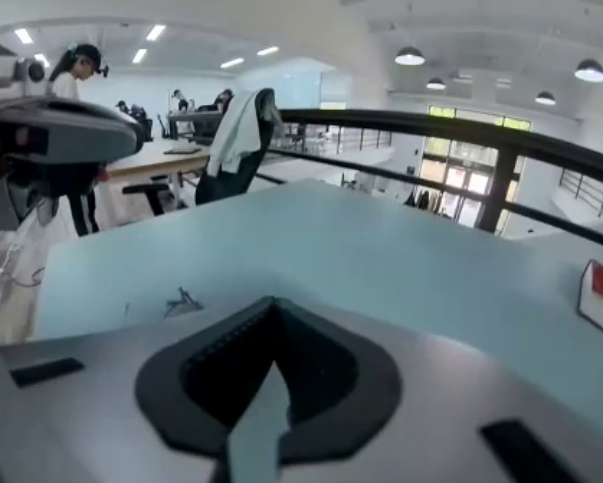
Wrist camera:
The camera sees the spot at column 459, row 284 at a depth of thirty-four centimetres.
Relative to the camera, the spot at column 279, row 126 sits at a depth of ninety-six centimetres.
The spot at column 254, row 322 lies at roughly ten centimetres from the camera.
The segment joining the spot at column 279, row 126 and the spot at column 459, row 284 has a length of ninety-seven centimetres.
